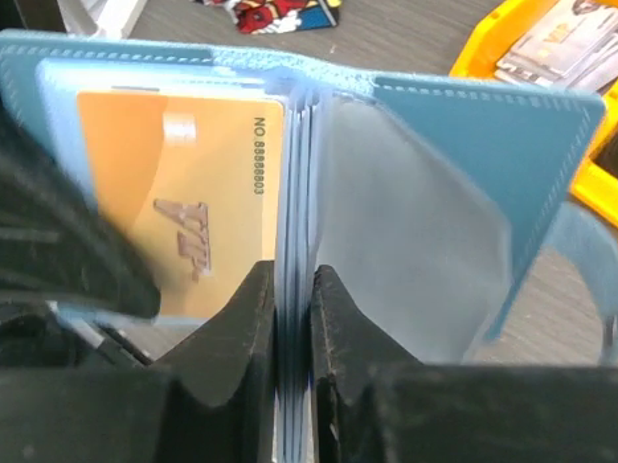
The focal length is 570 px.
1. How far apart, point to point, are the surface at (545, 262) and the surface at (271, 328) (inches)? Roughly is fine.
About 16 inches.
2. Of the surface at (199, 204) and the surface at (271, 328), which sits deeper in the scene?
The surface at (199, 204).
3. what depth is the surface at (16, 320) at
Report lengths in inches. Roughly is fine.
About 15 inches.
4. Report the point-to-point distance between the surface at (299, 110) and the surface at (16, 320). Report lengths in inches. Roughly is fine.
About 12 inches.
